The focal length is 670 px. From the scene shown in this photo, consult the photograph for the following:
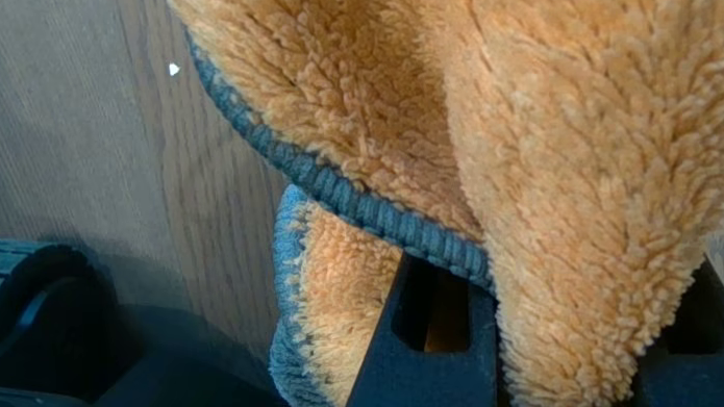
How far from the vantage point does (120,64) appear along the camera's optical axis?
1.531ft

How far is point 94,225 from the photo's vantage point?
0.534 m

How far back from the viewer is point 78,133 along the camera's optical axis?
0.499 m

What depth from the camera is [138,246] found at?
0.536 m

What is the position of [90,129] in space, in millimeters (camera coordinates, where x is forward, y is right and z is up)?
(495, -183, 52)

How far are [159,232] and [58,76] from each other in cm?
12.6

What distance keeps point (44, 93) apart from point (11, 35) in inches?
1.59

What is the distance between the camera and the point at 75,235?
543 mm

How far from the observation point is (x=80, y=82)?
1.574 ft

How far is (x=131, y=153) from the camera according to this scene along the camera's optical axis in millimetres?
498

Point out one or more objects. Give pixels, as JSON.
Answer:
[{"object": "cloth", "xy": [545, 50]}]

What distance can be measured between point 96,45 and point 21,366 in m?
0.209

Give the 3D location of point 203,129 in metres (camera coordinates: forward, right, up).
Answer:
(0.477, -0.104, 0.051)

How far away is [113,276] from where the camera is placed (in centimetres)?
55.3
